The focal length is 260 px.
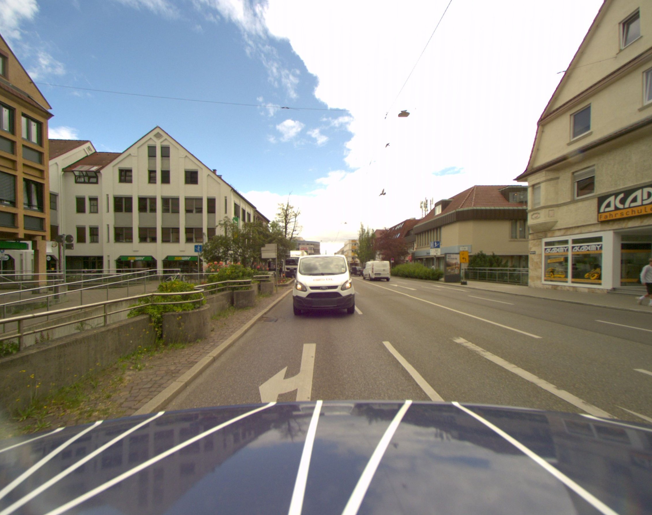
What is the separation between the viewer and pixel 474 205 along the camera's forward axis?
1227 inches

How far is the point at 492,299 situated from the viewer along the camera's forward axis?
510 inches

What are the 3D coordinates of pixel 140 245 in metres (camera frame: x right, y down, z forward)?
(-20.56, -1.24, 28.93)

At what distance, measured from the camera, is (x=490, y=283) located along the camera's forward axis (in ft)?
79.6

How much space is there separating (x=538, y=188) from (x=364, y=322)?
15.8 m

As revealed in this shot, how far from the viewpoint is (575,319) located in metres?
8.18

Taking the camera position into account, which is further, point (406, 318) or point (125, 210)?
point (125, 210)

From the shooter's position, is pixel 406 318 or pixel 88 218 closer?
pixel 406 318

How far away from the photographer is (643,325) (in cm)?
731

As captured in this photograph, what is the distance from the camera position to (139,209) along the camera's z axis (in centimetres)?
2899

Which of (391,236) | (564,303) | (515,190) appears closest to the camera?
(564,303)

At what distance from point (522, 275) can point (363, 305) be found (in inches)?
662

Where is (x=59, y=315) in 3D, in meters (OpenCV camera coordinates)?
(-11.07, 2.41, 10.62)

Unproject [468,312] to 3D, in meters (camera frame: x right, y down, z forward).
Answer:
(4.78, 1.87, 8.91)

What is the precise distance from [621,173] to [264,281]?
56.8 ft

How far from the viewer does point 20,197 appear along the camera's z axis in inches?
505

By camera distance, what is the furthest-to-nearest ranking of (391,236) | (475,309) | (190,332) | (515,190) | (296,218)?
(296,218) > (391,236) > (515,190) > (475,309) > (190,332)

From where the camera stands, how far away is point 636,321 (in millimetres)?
8028

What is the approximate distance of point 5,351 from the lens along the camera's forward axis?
2.52m

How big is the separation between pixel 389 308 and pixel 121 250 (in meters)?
31.3

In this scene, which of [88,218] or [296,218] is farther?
[296,218]

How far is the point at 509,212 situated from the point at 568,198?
17745 millimetres

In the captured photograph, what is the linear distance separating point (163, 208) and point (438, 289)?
29.4m
